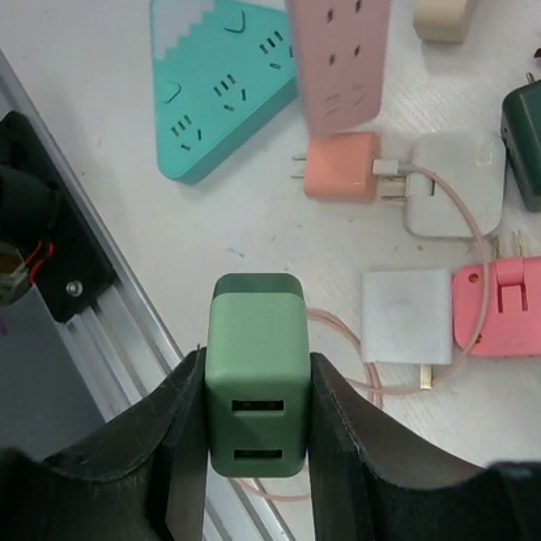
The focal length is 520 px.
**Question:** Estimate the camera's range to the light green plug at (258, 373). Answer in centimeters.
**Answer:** 11.9

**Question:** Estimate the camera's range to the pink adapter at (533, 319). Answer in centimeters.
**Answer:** 27.8

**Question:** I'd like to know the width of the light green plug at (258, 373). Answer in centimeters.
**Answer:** 2.4

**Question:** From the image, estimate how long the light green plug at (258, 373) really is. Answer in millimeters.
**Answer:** 52

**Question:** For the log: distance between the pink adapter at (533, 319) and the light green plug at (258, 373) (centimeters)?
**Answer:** 21.8

